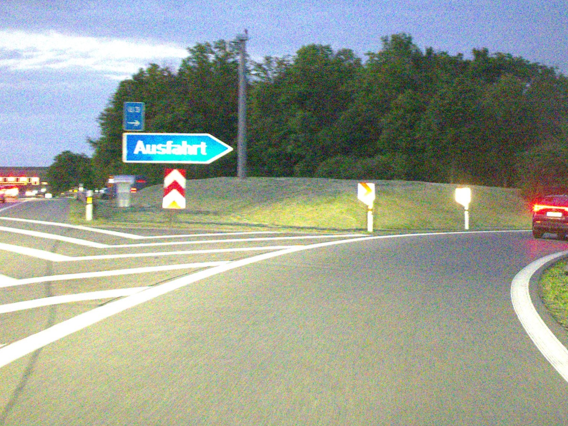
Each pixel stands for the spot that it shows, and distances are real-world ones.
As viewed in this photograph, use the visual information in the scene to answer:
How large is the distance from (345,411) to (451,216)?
44.4 meters

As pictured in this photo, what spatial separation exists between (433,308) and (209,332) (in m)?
4.31

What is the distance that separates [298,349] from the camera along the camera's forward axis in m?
11.6

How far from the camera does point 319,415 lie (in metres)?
8.39

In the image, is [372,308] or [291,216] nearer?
[372,308]

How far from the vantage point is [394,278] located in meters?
20.9

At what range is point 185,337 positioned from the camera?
11818 mm

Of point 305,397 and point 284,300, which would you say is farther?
point 284,300

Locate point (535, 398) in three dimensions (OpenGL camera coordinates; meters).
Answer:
(1.86, -1.37, -9.32)

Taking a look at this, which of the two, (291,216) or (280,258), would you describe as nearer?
(280,258)

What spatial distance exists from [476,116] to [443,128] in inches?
82.9

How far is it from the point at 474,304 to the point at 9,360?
8.15 meters

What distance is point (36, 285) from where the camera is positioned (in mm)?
16522

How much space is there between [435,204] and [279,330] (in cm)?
4107

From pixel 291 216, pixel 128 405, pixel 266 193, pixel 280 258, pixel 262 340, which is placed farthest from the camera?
pixel 266 193

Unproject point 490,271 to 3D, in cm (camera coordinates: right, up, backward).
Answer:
(401, -112, -2441)

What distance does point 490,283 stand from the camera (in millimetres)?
20958

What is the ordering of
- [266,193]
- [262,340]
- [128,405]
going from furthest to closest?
1. [266,193]
2. [262,340]
3. [128,405]

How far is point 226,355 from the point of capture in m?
11.0

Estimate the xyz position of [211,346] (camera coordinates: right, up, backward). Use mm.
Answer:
(-654, -1198, -11413)

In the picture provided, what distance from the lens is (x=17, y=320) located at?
12.8m

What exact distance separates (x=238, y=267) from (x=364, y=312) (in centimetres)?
640

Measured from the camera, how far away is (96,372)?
32.0 feet
